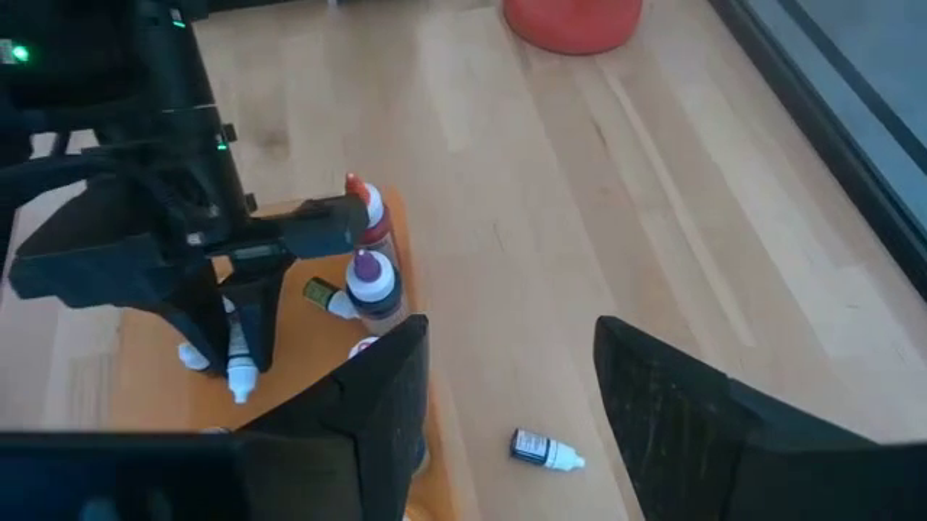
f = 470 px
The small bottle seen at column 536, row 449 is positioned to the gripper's right.
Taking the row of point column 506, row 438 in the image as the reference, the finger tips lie above it.
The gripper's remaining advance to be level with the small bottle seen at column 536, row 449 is 15cm.
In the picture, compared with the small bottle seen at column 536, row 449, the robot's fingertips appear higher.
